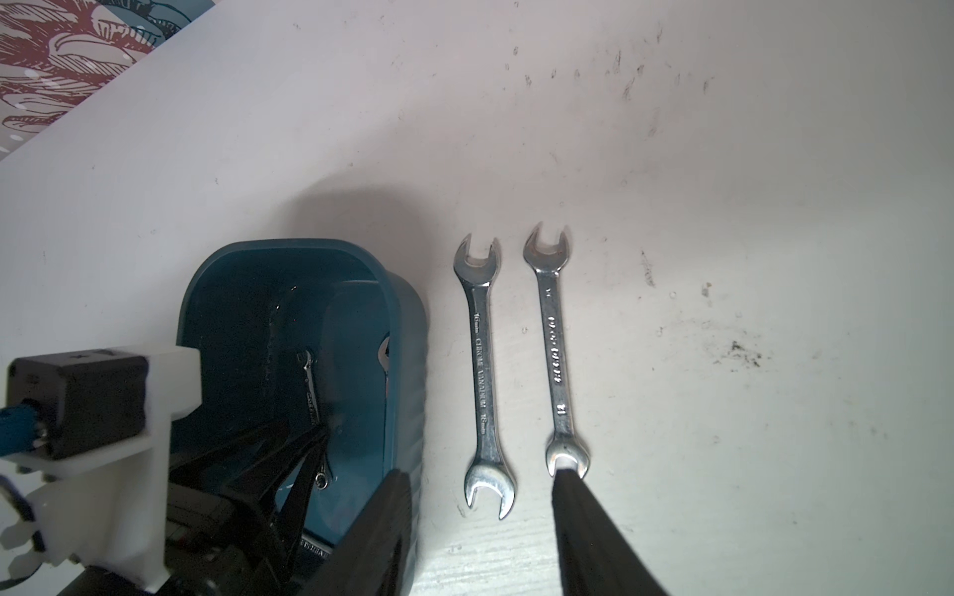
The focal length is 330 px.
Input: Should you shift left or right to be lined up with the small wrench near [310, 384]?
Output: Pretty sure it's left.
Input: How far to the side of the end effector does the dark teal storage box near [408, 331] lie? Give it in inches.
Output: Something like 1.6 in to the left.
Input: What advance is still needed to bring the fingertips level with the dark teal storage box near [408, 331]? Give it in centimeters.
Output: 10.2 cm forward.
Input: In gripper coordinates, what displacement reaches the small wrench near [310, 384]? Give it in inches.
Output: Shift 5.2 in to the left, 3.4 in down and 5.6 in forward.
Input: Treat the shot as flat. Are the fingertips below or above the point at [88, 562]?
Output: The fingertips appear above the point at [88, 562] in the shot.
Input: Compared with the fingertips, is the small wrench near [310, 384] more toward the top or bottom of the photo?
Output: The small wrench near [310, 384] is nearer the top of the photo than the fingertips.
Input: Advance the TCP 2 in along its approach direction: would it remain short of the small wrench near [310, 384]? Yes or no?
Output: Yes.
